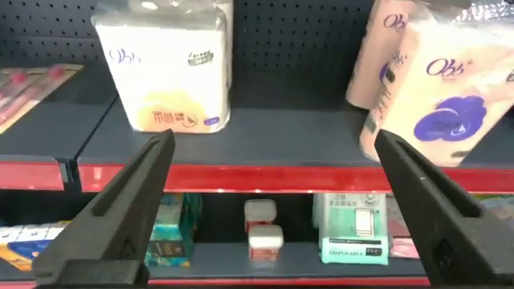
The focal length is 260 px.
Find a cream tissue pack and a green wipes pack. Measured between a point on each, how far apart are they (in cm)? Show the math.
Cream tissue pack: pixel (163, 35), depth ≈ 32.0 cm
Green wipes pack: pixel (354, 241), depth ≈ 68.0 cm
Difference across the image ≈ 52.5 cm
Depth difference = 68.0 − 32.0 = 36.0 cm
Distance = √(difference across the image² + depth difference²) = √(52.5² + 36.0²) = 63.7 cm
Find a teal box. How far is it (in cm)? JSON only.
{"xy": [170, 249], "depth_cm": 58.1}
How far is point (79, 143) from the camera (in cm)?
38.1
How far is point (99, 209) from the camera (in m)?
0.08
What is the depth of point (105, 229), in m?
0.07
